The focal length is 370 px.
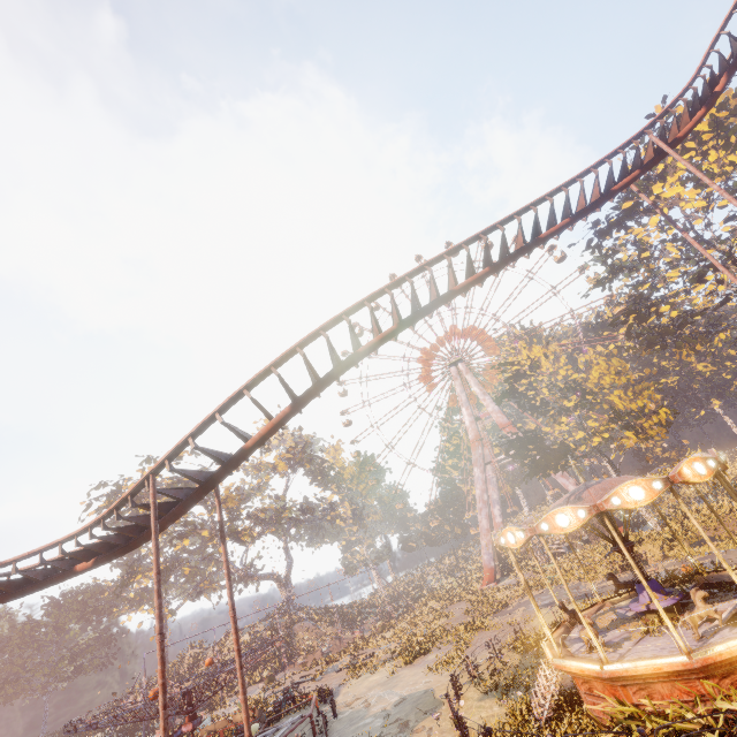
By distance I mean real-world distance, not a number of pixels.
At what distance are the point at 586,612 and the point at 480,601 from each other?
2118cm

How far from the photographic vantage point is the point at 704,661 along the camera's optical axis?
27.4 ft

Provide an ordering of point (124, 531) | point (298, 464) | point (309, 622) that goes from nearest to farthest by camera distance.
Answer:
1. point (124, 531)
2. point (309, 622)
3. point (298, 464)

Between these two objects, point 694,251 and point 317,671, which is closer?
point 317,671

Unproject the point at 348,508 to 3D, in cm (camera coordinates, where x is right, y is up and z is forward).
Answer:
(-403, -2795, 7362)

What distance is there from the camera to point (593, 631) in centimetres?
1075

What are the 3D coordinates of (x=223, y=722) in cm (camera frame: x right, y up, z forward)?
(-818, -2004, 2086)

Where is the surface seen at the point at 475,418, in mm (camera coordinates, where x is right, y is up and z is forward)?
(14417, -6780, 49875)

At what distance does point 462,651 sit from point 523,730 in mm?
11324

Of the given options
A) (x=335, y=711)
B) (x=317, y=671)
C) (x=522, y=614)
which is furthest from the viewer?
(x=317, y=671)

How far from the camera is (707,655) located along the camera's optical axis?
8.39m

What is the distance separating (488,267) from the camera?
13984 millimetres

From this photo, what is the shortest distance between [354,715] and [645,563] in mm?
22937

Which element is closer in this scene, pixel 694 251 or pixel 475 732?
pixel 475 732

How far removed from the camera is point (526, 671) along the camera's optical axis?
49.9 ft

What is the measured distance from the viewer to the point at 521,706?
12.1 m

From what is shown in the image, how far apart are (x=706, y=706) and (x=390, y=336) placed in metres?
12.0

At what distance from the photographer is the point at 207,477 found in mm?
10867

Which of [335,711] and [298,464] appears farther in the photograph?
[298,464]

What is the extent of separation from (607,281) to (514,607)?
105 ft

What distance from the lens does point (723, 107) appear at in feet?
96.7

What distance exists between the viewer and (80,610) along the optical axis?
5678 cm

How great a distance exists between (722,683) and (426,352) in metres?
50.4
